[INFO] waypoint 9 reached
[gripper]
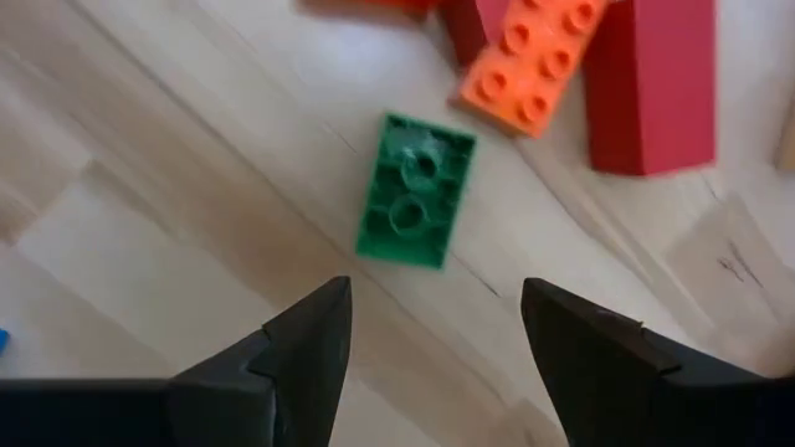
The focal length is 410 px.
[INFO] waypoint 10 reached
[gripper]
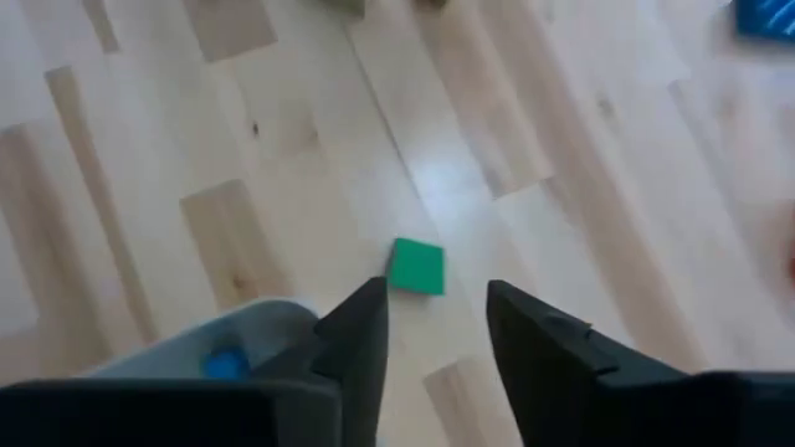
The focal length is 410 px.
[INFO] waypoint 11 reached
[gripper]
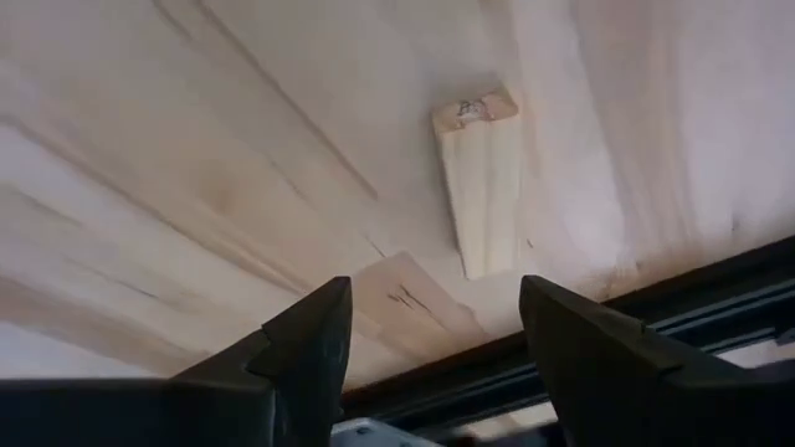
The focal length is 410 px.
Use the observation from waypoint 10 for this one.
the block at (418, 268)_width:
3 cm
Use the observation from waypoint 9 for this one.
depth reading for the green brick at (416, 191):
14 cm
